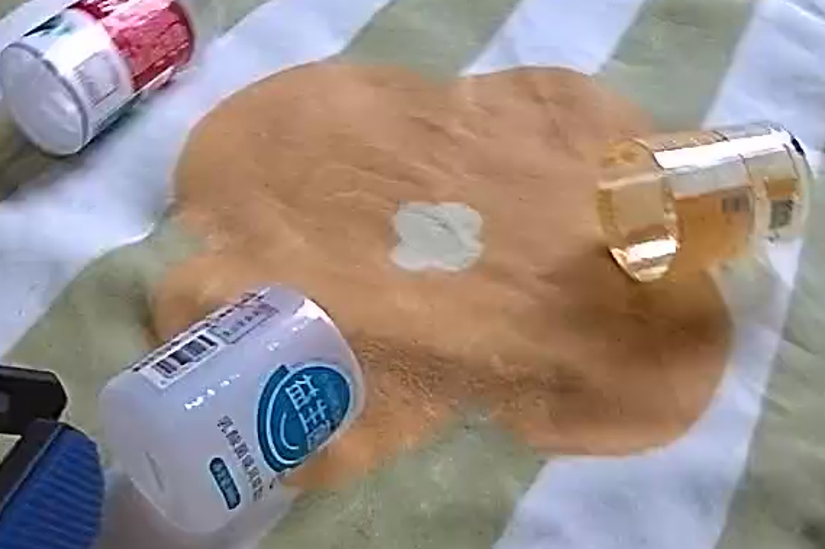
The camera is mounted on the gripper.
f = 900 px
Grasp planning: width of the white plastic cup at (213, 417)? 59 mm.
please estimate depth for the white plastic cup at (213, 417) 263 mm.
